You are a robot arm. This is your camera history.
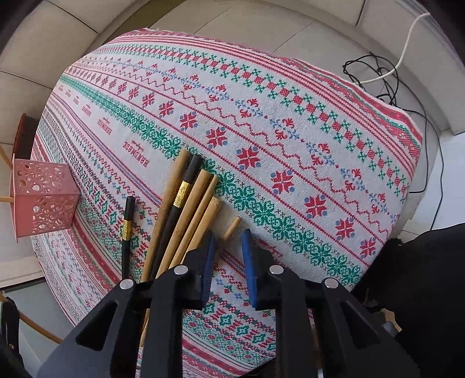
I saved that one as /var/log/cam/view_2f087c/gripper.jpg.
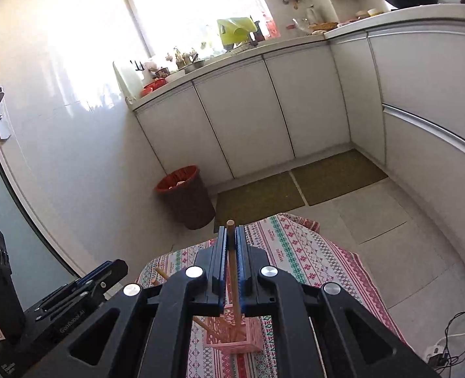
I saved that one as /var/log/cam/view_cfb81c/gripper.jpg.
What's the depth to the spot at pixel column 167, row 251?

100.5 cm

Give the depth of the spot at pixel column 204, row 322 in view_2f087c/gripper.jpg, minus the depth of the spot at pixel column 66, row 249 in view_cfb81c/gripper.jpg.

-23.0 cm

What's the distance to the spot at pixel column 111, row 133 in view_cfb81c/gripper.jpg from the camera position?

80.7 cm

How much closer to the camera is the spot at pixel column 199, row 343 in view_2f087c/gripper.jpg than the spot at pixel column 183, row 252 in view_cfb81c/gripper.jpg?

45.9 cm

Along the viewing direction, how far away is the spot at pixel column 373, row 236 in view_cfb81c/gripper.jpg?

63.3 cm

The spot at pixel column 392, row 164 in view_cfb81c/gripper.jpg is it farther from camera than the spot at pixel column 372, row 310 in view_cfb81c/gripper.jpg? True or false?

True

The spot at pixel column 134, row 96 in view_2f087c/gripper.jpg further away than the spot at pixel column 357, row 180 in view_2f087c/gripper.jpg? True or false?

True

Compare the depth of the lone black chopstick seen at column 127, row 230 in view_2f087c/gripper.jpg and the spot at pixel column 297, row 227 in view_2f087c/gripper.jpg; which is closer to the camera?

The spot at pixel column 297, row 227 in view_2f087c/gripper.jpg

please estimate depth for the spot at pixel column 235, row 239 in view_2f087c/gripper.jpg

12.4 cm

